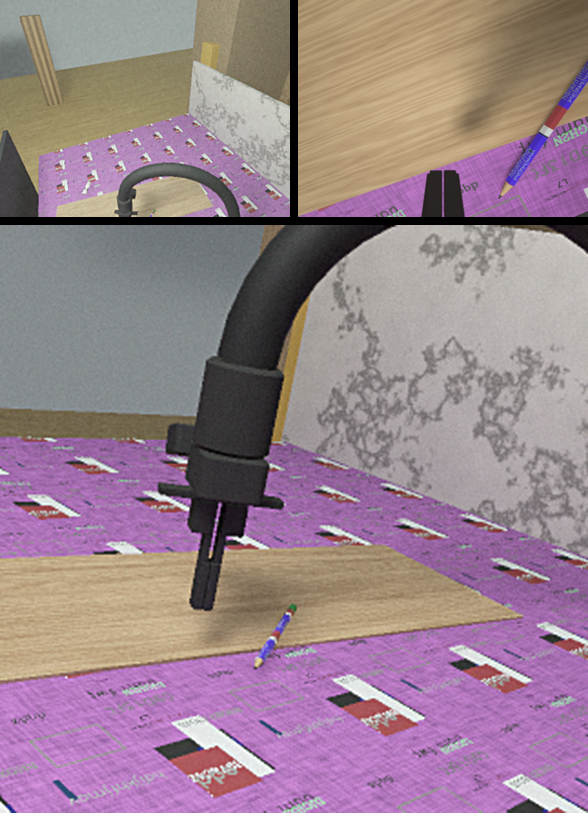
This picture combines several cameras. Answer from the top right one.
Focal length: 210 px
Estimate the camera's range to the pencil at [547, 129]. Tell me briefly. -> Approximately 12.8 centimetres.
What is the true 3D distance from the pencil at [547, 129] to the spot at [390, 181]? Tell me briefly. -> About 10.9 centimetres apart.
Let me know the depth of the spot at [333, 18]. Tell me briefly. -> About 11.9 centimetres from the camera.
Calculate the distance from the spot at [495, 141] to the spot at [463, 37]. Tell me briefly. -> I get 7.0 centimetres.
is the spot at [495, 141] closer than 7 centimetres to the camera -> No
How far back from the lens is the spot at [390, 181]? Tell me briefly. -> Around 14.5 centimetres.
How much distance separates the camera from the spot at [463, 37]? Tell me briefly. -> Estimated at 12.1 centimetres.
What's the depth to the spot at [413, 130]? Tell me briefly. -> 13.6 centimetres from the camera.
